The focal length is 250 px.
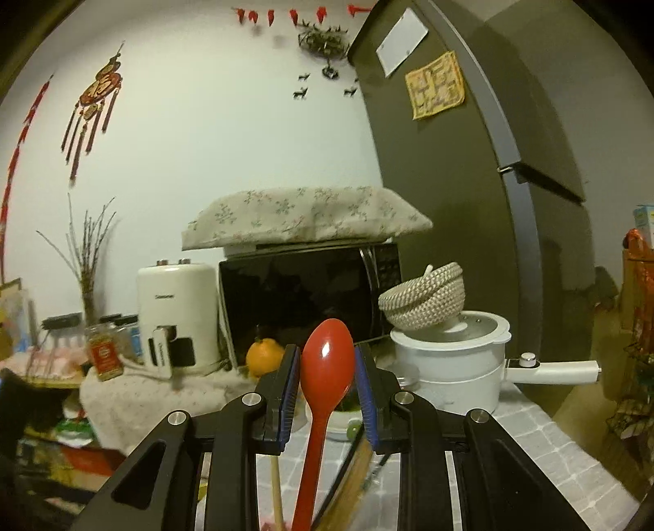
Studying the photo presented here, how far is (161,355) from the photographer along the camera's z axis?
454 mm

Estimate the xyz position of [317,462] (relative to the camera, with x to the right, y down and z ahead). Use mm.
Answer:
(-5, 81, 95)

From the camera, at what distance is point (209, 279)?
60.3 cm

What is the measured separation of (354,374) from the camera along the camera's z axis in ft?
0.380

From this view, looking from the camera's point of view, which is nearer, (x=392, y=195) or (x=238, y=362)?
(x=238, y=362)

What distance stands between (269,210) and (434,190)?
0.505 meters

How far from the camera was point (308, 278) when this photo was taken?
55.8 centimetres

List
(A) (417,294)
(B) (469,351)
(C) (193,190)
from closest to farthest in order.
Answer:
(B) (469,351) < (A) (417,294) < (C) (193,190)

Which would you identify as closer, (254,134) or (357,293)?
(357,293)

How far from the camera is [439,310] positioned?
0.385 meters

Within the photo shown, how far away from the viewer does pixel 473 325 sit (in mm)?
412

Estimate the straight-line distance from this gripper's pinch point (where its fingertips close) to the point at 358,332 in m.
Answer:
0.480

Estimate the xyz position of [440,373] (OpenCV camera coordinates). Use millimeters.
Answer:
(173, 133, 348)

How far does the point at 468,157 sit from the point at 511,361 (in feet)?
1.682

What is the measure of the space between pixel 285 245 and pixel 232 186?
17.44 inches

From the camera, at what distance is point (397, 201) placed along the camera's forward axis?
59.6 centimetres

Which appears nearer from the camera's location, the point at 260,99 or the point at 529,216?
the point at 529,216

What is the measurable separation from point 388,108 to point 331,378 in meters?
1.038

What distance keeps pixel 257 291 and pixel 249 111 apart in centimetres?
79.7

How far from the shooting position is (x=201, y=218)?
44.5 cm

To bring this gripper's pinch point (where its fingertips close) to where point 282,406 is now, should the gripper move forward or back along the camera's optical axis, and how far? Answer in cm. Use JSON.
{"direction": "back", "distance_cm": 5.4}

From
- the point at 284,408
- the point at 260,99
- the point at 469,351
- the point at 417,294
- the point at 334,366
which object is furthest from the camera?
the point at 260,99

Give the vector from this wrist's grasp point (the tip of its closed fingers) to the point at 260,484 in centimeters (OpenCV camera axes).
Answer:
(-10.7, 26.8, 16.0)

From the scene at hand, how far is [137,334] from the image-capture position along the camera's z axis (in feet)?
1.826

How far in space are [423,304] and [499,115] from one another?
50.2cm

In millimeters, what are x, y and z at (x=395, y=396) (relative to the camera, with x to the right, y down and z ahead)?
(22, 36, 75)

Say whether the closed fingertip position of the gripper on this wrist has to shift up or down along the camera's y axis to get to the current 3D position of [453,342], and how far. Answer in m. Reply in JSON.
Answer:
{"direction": "down", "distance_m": 0.048}
